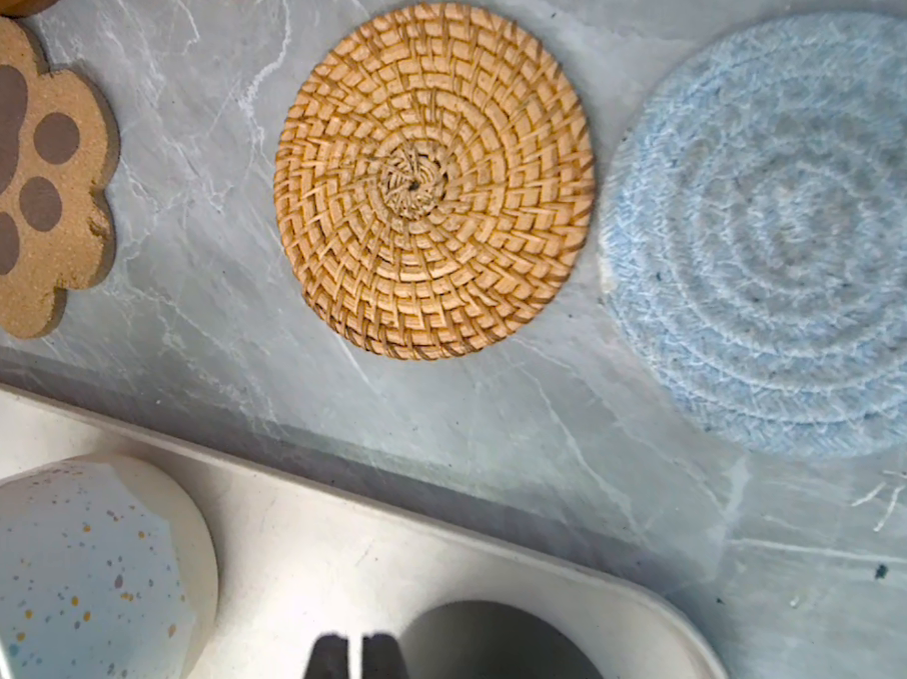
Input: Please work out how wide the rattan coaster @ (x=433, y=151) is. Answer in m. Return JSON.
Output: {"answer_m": 0.106}
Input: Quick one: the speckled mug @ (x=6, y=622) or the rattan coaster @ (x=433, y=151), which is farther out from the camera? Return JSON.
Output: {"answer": "rattan coaster"}
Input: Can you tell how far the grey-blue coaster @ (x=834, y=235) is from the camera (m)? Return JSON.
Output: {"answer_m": 0.174}
